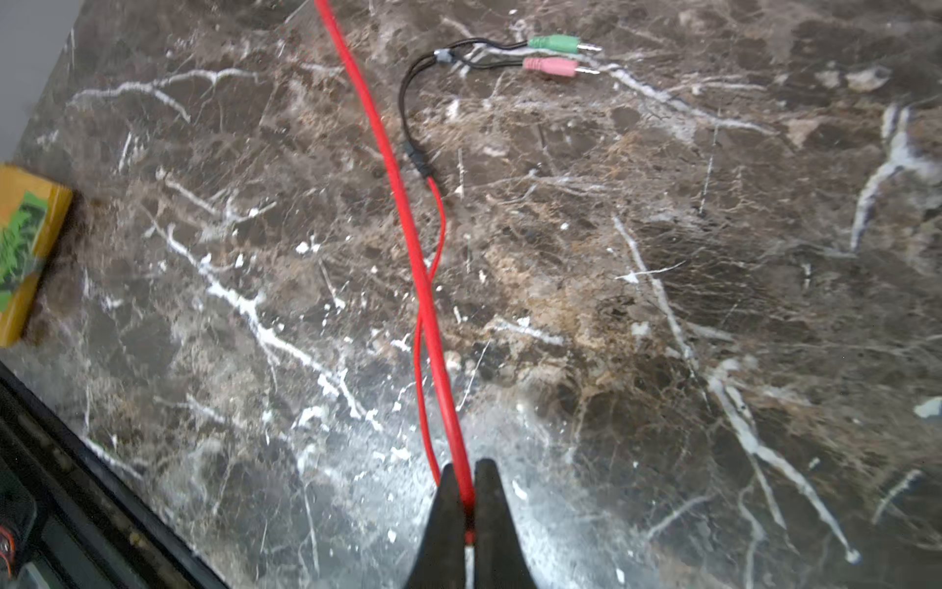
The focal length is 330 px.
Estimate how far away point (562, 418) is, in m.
0.180
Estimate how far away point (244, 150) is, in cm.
29.2
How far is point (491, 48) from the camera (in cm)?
23.4
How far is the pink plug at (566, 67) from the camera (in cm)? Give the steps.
Actual size ≈ 4.9 cm
Edges: (523, 62), (598, 71)
Apparent size = sqrt((598 - 523)^2 + (71 - 62)^2) = 76 px
Distance = focal length * actual size / apparent size = 330 * 4.9 / 76 = 21.3 cm
